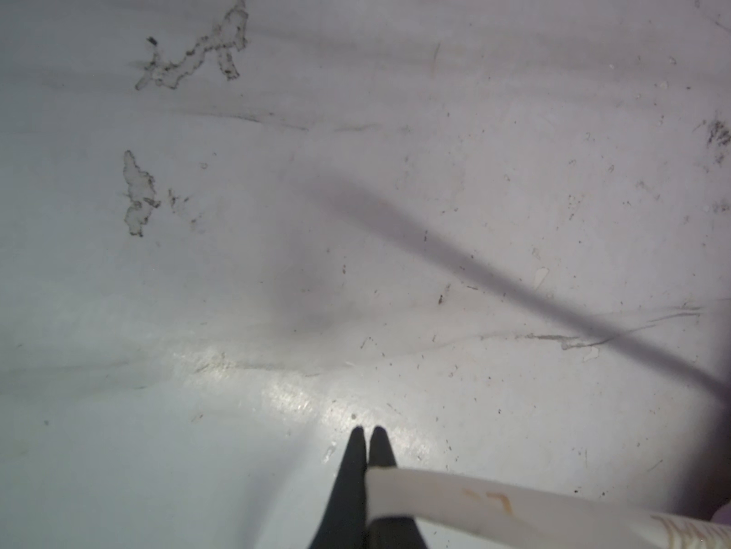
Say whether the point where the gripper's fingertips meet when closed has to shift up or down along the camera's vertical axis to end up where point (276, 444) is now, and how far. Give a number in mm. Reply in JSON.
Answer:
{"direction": "down", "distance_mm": 22}

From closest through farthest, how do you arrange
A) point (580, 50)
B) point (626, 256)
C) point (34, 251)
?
point (34, 251) < point (580, 50) < point (626, 256)

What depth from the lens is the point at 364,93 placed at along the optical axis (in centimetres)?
12.4

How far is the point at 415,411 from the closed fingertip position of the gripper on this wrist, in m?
0.06

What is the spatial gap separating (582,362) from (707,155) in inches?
4.81

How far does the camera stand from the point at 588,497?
18.4cm

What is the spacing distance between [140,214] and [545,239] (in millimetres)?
175

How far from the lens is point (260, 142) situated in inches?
4.70

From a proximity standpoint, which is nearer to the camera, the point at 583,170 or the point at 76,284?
the point at 76,284

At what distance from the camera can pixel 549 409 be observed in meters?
0.17

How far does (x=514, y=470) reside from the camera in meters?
0.17

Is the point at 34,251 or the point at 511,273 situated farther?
the point at 511,273

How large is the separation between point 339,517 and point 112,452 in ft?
0.39

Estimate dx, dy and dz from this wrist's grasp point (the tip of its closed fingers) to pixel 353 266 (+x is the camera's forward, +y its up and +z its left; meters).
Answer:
(0.040, 0.053, 0.006)

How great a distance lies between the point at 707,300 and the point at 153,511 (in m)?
0.30

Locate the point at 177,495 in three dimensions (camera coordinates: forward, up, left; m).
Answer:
(0.137, -0.089, 0.082)

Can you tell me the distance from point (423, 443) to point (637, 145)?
0.18 meters

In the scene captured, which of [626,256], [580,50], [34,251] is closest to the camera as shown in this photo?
[34,251]

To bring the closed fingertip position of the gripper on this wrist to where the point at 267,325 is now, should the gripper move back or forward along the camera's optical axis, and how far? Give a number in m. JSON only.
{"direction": "forward", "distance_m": 0.037}

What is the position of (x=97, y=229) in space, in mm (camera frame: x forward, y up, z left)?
(114, 15, 98)

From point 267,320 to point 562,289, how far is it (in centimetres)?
14.5

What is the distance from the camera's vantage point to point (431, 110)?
0.13 metres

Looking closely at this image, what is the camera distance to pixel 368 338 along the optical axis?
0.463 feet

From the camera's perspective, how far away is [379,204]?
0.13 meters

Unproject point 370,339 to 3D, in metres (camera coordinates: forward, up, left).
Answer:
(0.141, -0.028, -0.002)

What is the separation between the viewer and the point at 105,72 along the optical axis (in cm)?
10.7
